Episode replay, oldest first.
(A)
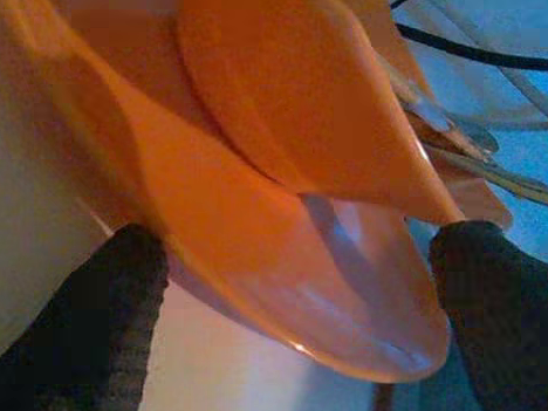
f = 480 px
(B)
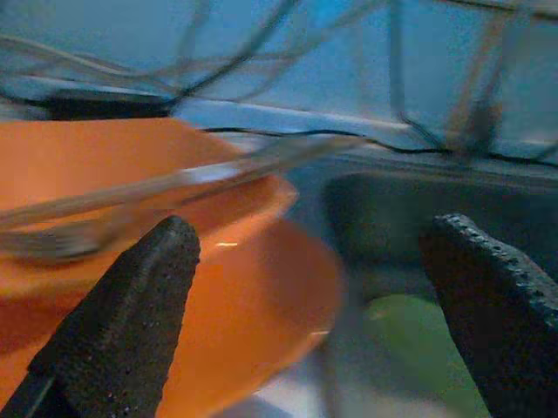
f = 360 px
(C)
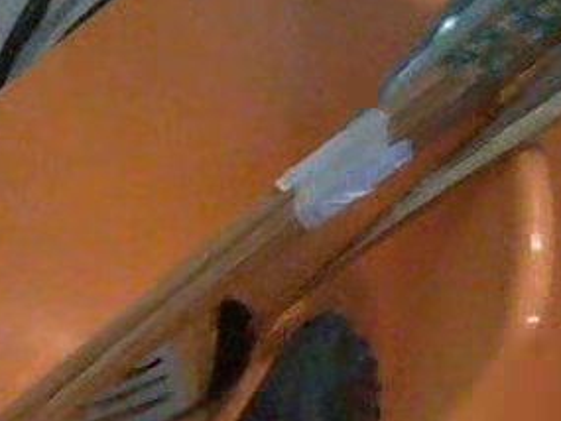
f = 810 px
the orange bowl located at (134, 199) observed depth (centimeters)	22.5
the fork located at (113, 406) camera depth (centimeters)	19.7
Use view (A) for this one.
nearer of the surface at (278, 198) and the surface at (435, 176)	surface at (435, 176)
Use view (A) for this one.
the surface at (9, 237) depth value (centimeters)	8.5
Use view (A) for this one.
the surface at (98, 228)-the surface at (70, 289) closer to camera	surface at (70, 289)
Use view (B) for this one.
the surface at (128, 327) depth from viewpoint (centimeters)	6.2
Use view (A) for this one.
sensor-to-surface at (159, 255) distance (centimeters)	8.6
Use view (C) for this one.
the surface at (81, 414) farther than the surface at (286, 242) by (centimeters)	4.7
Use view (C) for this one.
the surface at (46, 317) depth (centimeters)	22.3
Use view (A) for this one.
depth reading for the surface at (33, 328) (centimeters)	6.4
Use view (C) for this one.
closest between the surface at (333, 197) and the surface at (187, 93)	surface at (333, 197)
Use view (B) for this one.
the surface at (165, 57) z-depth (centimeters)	43.5
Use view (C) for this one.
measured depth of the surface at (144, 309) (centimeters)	17.4
